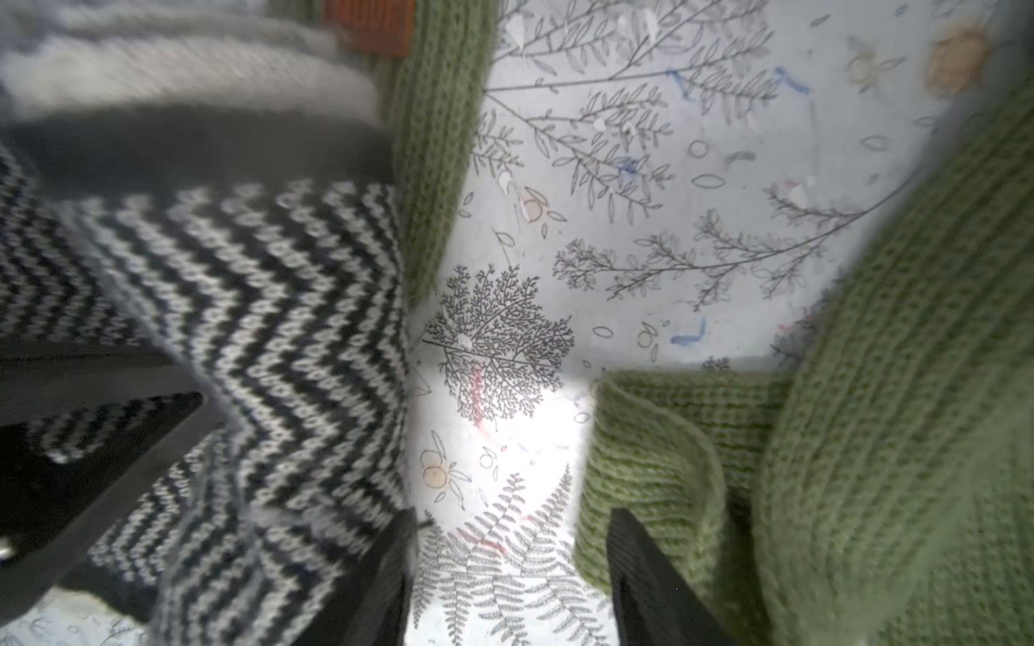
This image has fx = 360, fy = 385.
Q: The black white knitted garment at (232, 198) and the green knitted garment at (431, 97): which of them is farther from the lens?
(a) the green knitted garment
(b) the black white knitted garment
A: a
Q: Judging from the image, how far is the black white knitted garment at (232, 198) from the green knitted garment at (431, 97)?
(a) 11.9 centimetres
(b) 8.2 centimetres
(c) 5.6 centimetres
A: b
